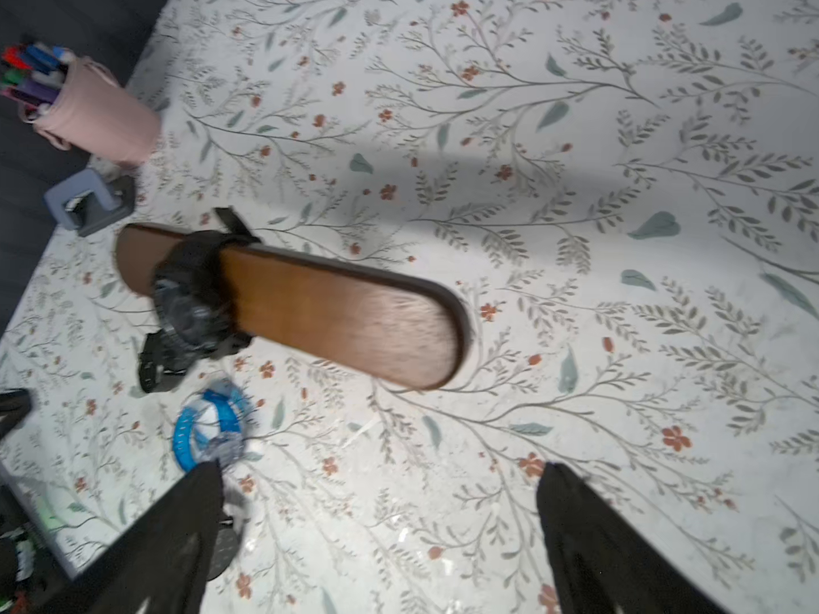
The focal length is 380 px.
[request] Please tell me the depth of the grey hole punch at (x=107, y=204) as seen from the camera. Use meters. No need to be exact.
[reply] I'd estimate 0.49 meters.
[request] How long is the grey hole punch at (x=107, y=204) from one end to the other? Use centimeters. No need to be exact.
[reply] Around 11 centimeters, longest side.
